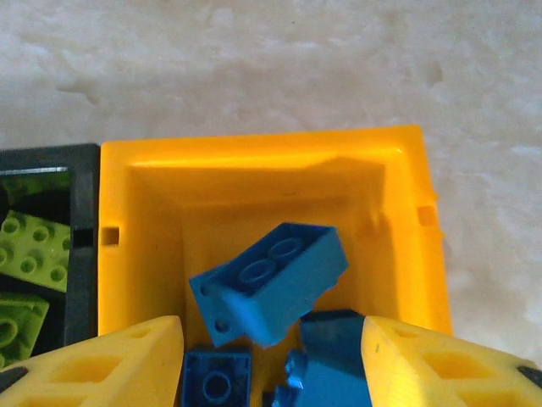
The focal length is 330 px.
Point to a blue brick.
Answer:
(269, 288)

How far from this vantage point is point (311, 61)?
8.45 inches

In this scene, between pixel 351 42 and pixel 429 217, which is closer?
pixel 429 217

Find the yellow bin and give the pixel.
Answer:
[254, 182]

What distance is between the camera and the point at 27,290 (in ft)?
0.575

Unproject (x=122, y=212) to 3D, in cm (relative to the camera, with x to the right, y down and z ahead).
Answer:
(-5.2, 0.2, 11.6)

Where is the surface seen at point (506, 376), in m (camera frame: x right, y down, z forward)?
(0.043, 0.031, 0.060)

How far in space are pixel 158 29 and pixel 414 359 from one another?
234 mm

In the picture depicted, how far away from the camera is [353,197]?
185mm

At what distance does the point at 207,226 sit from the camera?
191 mm

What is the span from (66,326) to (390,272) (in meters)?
0.123

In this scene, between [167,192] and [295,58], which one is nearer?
[167,192]

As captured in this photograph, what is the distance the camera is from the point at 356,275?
186 millimetres

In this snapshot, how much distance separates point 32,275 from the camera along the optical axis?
0.166 metres

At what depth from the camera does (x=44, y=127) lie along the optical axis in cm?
20.5

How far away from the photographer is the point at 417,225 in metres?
0.118

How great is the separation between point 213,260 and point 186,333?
0.042 m

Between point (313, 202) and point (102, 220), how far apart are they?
0.114m

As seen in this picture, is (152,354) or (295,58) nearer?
(152,354)
